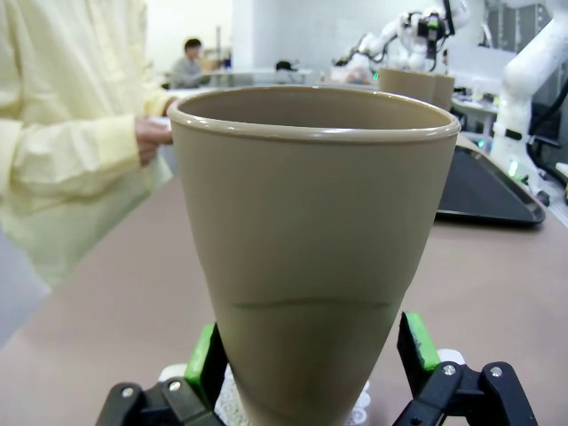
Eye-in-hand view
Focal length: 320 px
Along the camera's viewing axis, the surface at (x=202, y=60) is 3612 millimeters out.
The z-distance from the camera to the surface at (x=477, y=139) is 2717 millimeters.
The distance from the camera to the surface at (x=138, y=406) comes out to 77 millimeters.
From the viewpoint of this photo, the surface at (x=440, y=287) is 254 millimeters away.
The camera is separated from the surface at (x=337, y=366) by 91 millimeters.
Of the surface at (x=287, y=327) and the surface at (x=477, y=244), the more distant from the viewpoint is the surface at (x=477, y=244).
